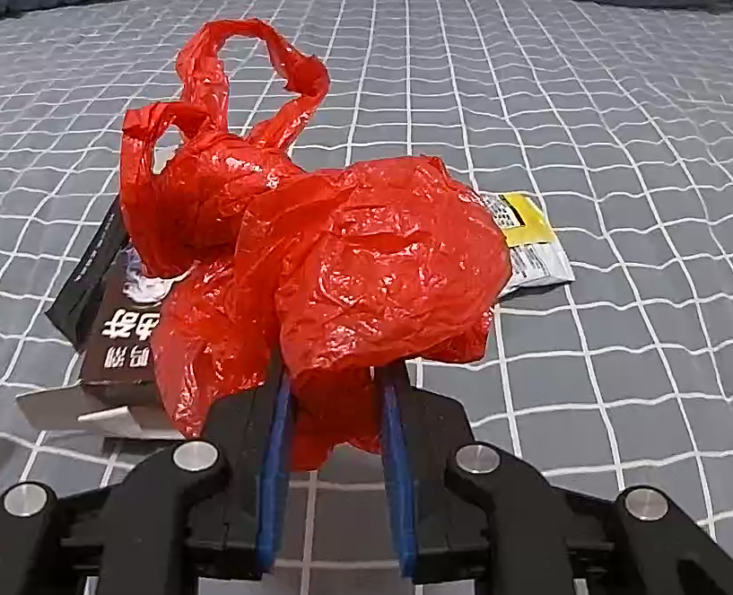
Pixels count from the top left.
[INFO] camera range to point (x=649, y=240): 36.7 cm.
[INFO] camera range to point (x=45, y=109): 53.4 cm.
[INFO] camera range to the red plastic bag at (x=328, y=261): 10.4 cm.
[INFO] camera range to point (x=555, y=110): 50.9 cm.
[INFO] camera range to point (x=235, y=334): 12.4 cm.
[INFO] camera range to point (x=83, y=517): 6.9 cm.
